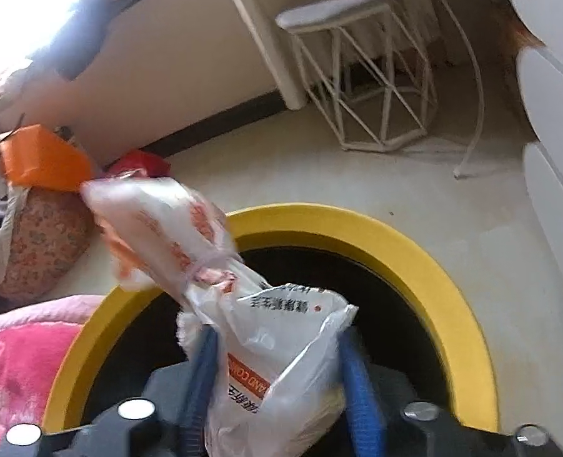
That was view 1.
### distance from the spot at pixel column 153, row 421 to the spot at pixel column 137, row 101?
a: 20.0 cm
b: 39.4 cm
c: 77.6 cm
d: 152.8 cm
d

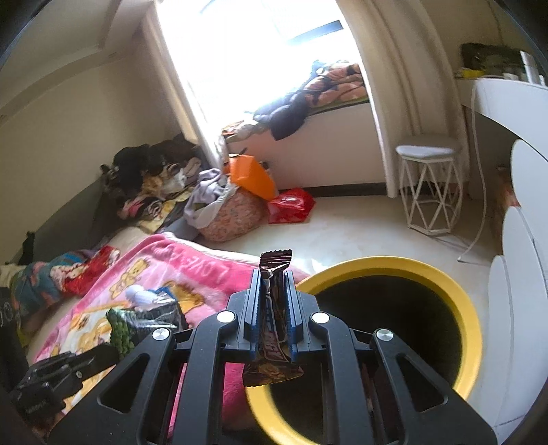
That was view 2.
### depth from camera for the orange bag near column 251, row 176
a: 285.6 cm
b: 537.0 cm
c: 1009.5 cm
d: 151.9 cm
d

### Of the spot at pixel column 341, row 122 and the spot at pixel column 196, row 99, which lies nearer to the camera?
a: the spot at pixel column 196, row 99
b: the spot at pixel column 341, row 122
b

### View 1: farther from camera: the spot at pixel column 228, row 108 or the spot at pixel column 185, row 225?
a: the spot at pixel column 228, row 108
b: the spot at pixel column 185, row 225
a

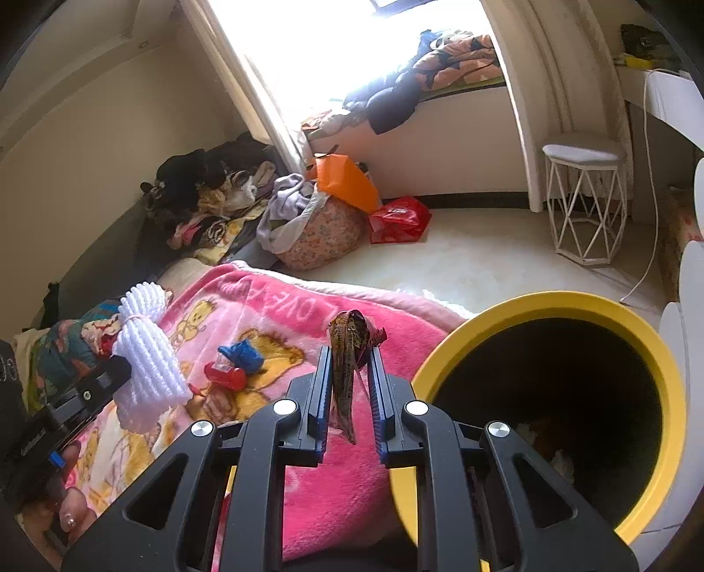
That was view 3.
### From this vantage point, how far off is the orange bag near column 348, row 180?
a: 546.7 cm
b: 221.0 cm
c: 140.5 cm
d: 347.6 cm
c

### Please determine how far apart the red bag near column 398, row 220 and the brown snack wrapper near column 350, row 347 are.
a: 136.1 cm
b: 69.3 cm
a

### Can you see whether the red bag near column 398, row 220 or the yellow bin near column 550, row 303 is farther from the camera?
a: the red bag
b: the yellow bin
a

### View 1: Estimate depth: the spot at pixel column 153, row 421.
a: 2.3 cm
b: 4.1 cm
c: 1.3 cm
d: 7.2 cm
d

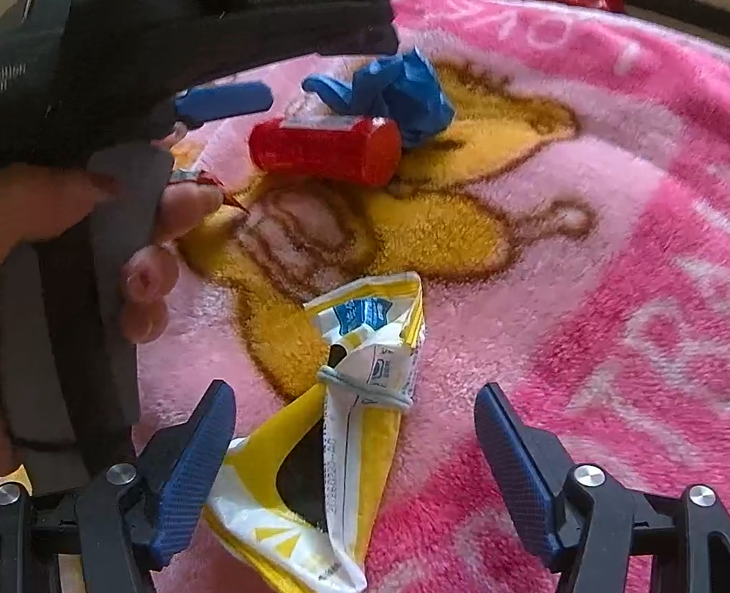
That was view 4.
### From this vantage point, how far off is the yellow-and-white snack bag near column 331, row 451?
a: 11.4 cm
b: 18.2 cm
a

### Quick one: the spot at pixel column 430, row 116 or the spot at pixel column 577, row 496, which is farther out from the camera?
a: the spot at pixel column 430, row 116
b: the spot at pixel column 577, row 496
a

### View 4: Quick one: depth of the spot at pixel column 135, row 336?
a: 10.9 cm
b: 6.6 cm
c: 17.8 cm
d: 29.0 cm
a

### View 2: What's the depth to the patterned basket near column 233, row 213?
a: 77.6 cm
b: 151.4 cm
b

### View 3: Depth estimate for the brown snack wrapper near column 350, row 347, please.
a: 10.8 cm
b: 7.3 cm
a

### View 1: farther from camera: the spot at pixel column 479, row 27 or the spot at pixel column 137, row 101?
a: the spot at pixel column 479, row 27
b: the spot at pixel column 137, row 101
b

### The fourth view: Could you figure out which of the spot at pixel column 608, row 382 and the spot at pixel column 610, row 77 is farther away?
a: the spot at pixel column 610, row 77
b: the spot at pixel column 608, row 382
a

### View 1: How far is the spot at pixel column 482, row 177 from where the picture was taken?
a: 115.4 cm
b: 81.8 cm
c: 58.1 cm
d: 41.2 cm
b

